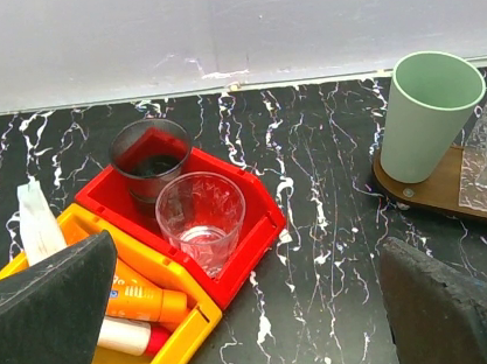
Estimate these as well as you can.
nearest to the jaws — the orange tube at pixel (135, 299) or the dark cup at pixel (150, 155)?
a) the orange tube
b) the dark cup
a) the orange tube
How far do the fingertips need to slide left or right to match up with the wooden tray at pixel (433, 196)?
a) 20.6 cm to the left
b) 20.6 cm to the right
b) 20.6 cm to the right
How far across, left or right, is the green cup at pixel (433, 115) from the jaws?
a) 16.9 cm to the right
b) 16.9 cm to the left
a) 16.9 cm to the right
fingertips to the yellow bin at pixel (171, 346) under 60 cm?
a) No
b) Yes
b) Yes
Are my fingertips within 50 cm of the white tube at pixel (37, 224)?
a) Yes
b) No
a) Yes
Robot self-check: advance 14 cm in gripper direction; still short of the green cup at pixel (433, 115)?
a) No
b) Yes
b) Yes
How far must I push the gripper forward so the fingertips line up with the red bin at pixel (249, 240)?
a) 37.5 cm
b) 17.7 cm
b) 17.7 cm
